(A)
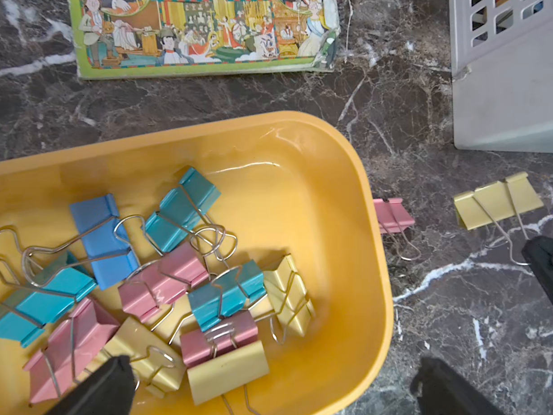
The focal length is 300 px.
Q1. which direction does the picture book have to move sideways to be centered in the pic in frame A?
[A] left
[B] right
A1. [B]

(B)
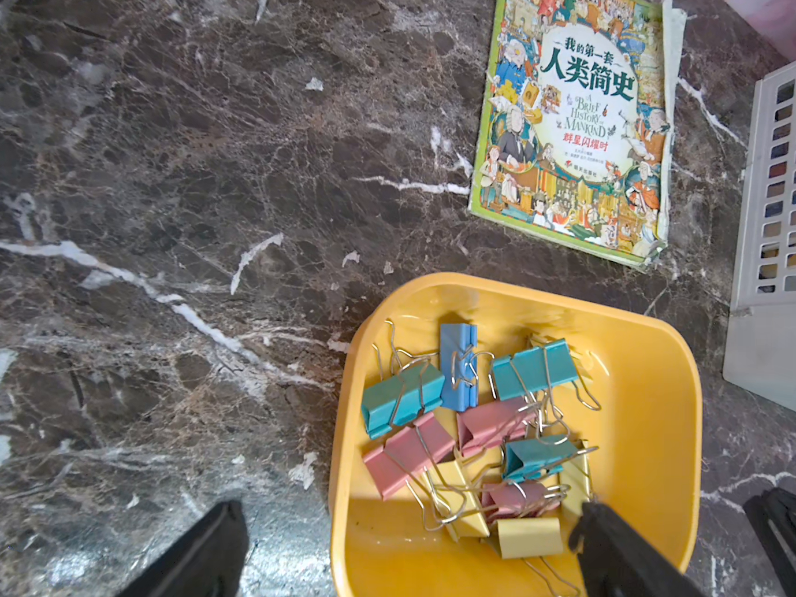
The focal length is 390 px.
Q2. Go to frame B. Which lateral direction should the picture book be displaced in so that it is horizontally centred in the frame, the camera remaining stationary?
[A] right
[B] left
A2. [B]

